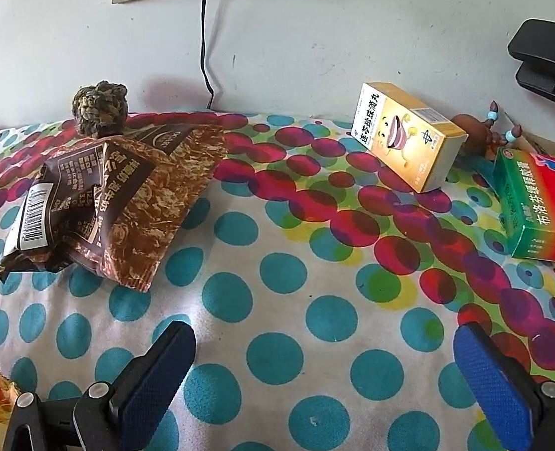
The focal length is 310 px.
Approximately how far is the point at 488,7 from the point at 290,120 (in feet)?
0.70

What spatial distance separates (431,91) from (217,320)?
261mm

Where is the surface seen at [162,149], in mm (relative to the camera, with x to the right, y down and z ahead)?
(-60, -38, 147)

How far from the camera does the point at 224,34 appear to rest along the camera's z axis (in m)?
0.22

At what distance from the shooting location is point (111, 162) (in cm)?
12.2

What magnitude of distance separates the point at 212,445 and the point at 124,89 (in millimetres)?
272

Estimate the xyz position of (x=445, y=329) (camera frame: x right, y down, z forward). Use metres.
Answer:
(0.083, 0.053, 0.131)

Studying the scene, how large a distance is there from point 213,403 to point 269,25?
26.1 centimetres

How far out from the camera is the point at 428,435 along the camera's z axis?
96 mm

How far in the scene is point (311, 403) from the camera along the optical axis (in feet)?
0.36

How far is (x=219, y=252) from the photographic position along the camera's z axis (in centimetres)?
16.0

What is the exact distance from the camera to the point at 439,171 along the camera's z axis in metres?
0.19

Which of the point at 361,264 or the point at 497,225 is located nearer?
the point at 361,264

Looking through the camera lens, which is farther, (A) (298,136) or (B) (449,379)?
(A) (298,136)

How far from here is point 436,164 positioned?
7.23 inches

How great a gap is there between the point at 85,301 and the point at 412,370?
16.7cm

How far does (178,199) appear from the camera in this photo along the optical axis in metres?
0.13

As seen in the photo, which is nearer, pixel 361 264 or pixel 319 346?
pixel 319 346

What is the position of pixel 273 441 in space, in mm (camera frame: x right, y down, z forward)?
(-5, 84, 99)

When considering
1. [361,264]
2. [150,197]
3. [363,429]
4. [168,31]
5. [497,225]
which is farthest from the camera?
[168,31]

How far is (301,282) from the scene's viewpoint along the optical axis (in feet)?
0.49

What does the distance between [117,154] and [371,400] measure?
6.12 inches

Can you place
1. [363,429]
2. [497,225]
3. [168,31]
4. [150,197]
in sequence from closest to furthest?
[363,429], [150,197], [497,225], [168,31]
